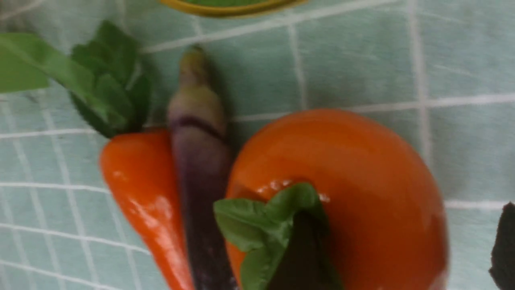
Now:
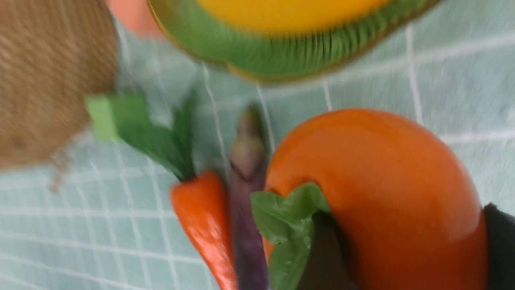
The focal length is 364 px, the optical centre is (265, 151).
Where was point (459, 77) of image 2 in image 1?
[478, 18]
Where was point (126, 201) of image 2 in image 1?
[23, 168]
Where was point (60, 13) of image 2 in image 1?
out of view
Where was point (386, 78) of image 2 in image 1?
[377, 15]
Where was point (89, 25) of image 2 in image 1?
out of view
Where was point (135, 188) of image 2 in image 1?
[33, 153]
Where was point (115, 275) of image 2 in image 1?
[16, 256]
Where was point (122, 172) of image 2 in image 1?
[15, 131]
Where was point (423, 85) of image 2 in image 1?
[427, 27]
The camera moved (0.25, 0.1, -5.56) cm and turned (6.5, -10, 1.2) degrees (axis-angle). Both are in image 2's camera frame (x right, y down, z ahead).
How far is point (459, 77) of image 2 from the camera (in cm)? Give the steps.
Same point in image 1: (478, 18)
Lens distortion: small
Corrected for the turn = (478, 18) rotated by (-6.5, 10, -1.2) degrees = (561, 44)
Parallax in x = 561 − 459 = 102 px
Pixels from centre = 561 − 265 = 296 px
Depth = (focal length × move right − pixels from centre × move ahead) ÷ parallax = (364 × 0.25 − 296 × (-5.56)) ÷ 102 = (91 − (-1645.76)) ÷ 102 = 1736.76 ÷ 102 = 17.0 cm
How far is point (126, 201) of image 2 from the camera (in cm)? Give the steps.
Same point in image 1: (23, 168)
Lens distortion: small
Corrected for the turn = (23, 168) rotated by (-6.5, 10, -1.2) degrees = (104, 210)
Parallax in x = 104 − 126 = -22 px
Pixels from centre = 104 − 265 = -161 px
Depth = (focal length × move right − pixels from centre × move ahead) ÷ parallax = (364 × 0.25 − (-161) × (-5.56)) ÷ (-22) = (91 − 895.16) ÷ (-22) = -804.16 ÷ (-22) = 36.6 cm
